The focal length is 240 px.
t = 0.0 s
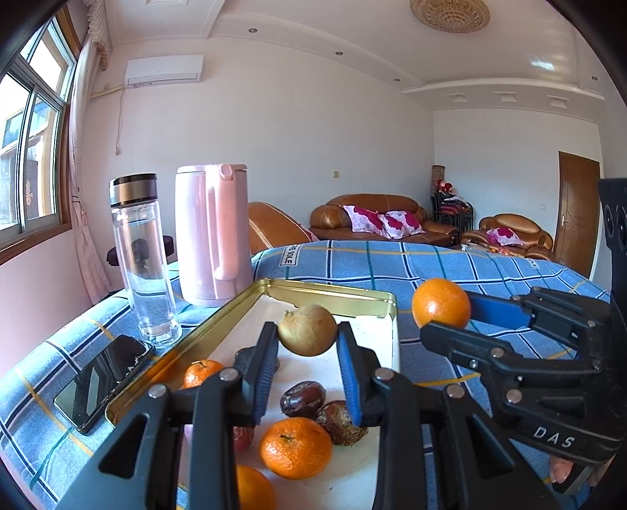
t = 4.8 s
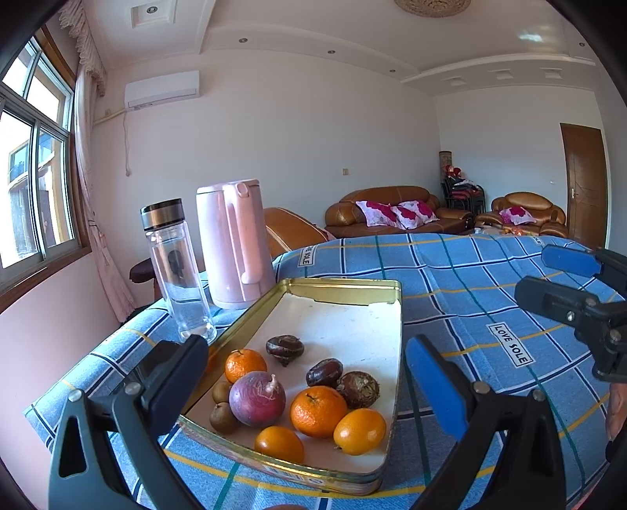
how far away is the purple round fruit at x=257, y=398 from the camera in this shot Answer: 16.6 cm.
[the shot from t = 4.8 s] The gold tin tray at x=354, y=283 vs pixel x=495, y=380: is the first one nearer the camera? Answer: No.
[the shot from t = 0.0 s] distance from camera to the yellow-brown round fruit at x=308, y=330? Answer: 10.7 cm.
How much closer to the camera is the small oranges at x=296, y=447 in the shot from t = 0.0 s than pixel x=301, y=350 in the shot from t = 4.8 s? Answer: 14.9 cm.
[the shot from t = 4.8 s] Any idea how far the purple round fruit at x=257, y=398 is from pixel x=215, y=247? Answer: 29.9 cm.
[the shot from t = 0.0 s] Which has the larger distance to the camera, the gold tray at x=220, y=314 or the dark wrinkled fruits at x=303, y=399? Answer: The gold tray.
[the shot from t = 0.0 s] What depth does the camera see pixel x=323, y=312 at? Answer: 11.5 cm.
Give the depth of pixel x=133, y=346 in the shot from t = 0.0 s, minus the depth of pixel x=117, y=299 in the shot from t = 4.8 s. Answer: -141.7 cm.
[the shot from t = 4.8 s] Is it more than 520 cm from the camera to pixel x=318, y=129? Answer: No.
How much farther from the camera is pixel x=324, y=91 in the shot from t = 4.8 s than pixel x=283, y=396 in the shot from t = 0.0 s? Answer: 230.0 cm.
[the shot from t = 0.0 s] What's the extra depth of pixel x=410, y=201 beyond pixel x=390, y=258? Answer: 290.2 cm.
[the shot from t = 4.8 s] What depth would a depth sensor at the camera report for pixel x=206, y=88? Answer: 183.8 cm.
